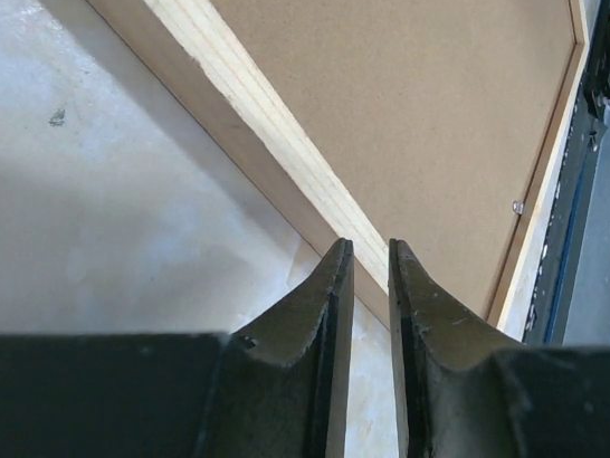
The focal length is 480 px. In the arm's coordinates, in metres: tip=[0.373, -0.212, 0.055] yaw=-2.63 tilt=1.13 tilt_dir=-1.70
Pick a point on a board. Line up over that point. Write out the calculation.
Board: pixel (364, 47)
Where the gripper would land: (286, 239)
Gap right in the image: about 0.033 m
Gap up in the image: about 0.073 m
Image right, in the arm's axes = (cos(yaw), sin(yaw)) = (cos(-2.63), sin(-2.63)) = (-0.872, -0.490)
Image up, in the arm's axes = (-sin(yaw), cos(yaw)) = (0.490, -0.872)
Move = gap right * image right + gap up * image up = 0.033 * (-0.872, -0.490) + 0.073 * (0.490, -0.872) = (0.007, -0.080) m
Target = tip + move = (0.373, -0.212) + (0.007, -0.080) = (0.380, -0.292) m
Distance to move = sqrt(0.007^2 + (-0.080)^2) = 0.080 m
Lined up to begin with (within 0.02 m)? 0.080 >= 0.02, so no
